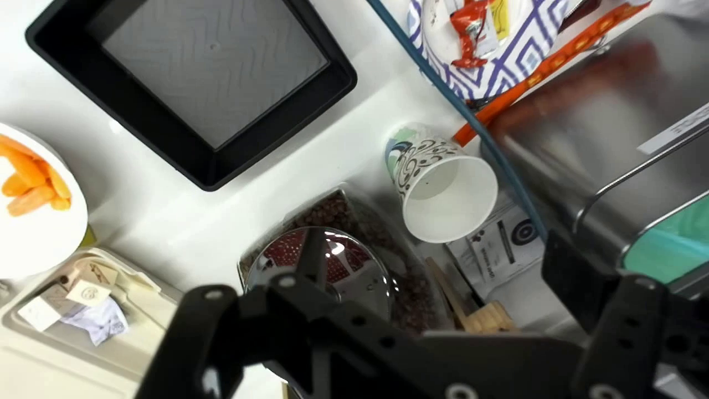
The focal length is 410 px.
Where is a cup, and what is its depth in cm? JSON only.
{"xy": [444, 179], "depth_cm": 41.4}
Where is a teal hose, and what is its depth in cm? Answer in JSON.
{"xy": [412, 53], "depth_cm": 34.3}
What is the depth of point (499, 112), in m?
0.447
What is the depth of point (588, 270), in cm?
13.0
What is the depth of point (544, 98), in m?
0.434
